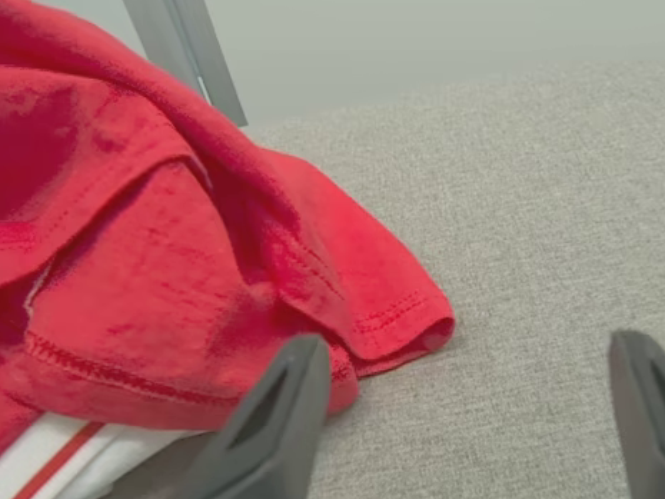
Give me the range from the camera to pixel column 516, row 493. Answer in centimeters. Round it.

19 cm, roughly.

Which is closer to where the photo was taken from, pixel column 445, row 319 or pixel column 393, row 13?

I'd say pixel column 445, row 319.

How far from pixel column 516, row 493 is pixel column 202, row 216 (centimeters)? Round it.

About 12 cm.

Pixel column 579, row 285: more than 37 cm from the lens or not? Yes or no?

no

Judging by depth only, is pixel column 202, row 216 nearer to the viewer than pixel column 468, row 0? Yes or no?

yes

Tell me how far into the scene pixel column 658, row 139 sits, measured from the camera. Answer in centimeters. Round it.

That's 32 cm.

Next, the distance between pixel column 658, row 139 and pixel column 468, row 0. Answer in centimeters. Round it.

~39 cm

